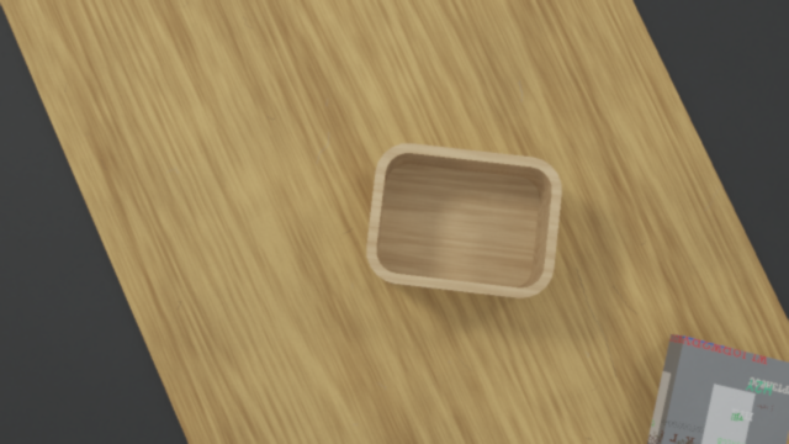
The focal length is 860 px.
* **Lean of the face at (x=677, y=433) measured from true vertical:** 73°
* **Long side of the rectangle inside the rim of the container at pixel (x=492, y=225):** 6 centimeters
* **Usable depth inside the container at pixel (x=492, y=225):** 3 centimeters
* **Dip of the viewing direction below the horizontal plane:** 86°
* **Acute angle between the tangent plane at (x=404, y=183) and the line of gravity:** 90°
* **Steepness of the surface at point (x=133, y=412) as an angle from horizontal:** 0°
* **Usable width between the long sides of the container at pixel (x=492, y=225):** 5 centimeters
